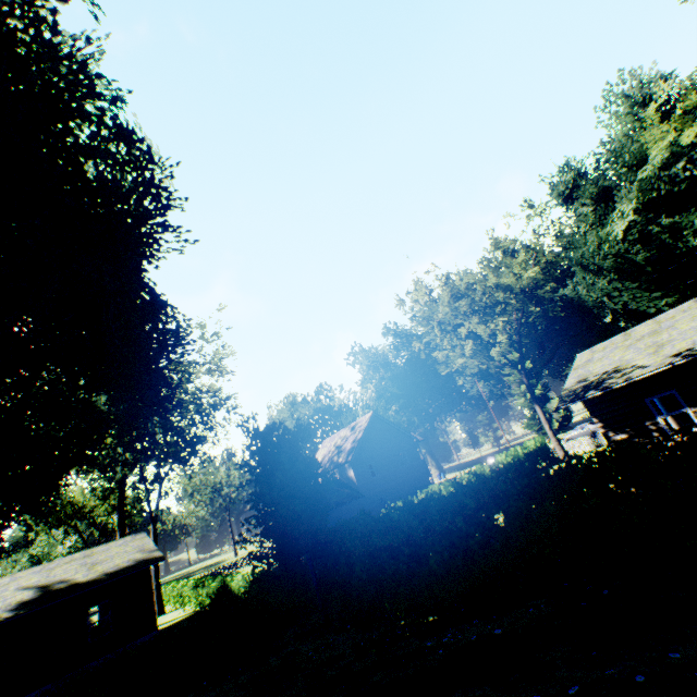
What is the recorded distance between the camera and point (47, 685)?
1650 centimetres

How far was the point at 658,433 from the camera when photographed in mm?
13664

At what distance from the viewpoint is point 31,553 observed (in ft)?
220

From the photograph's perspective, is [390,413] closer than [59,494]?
No

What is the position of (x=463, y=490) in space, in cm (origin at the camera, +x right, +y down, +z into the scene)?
(365, 451, 1107)

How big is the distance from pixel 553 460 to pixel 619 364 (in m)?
24.1

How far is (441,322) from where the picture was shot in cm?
3538

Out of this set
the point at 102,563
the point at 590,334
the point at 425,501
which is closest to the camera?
the point at 425,501

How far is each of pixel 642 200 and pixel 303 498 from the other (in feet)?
170

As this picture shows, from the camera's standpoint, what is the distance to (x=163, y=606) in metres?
32.6

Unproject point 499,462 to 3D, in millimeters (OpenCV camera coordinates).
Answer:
(12754, 9623, 29469)

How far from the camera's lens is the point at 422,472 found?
4066 centimetres

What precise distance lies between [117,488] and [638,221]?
6444 cm

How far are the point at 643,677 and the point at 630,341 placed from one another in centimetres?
1807

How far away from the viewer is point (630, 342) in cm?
1658

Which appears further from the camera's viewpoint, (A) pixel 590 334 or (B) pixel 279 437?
(A) pixel 590 334

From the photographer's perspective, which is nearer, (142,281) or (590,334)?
(142,281)

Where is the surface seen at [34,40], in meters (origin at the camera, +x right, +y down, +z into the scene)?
(-8.13, -7.96, 9.02)

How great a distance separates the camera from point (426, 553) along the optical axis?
34.1 ft

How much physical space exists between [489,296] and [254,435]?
2627cm

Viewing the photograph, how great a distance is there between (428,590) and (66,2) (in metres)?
22.5

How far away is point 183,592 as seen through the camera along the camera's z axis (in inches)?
1272

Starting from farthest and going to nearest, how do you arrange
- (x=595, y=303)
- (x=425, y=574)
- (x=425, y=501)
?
(x=595, y=303), (x=425, y=501), (x=425, y=574)
